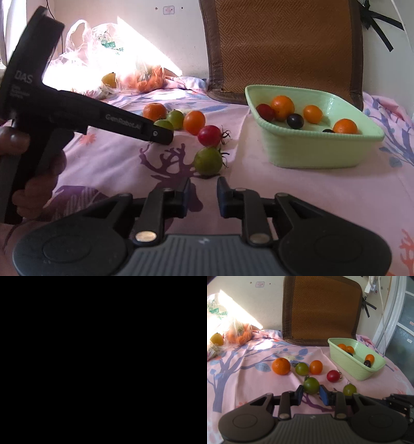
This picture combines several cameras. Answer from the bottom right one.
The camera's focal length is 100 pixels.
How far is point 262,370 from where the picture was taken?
184mm
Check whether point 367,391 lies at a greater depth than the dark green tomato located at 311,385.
yes
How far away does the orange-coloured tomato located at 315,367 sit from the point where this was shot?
198mm
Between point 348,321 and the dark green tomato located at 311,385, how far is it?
411mm
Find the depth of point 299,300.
301mm
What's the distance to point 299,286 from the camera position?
263mm
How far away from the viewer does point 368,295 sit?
350mm
